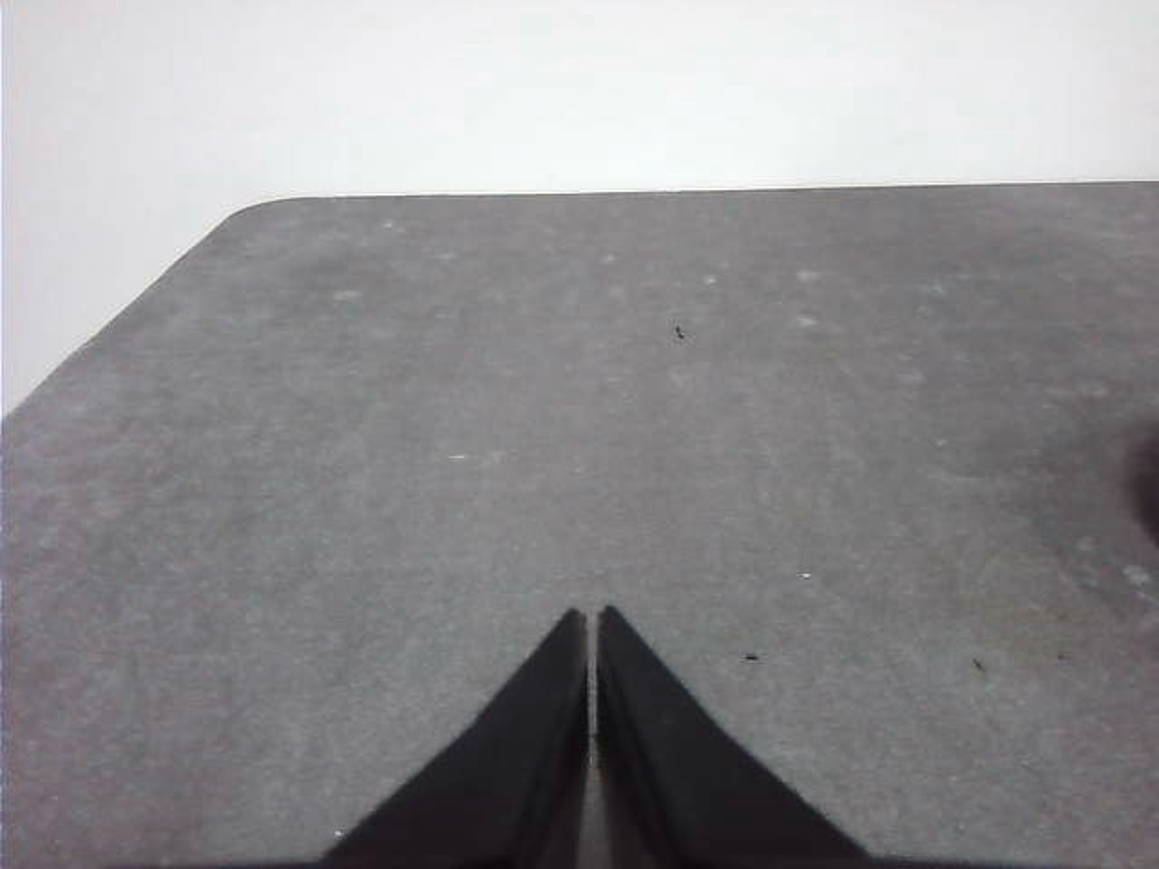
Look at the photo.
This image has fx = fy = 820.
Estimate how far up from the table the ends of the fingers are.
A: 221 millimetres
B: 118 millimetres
B
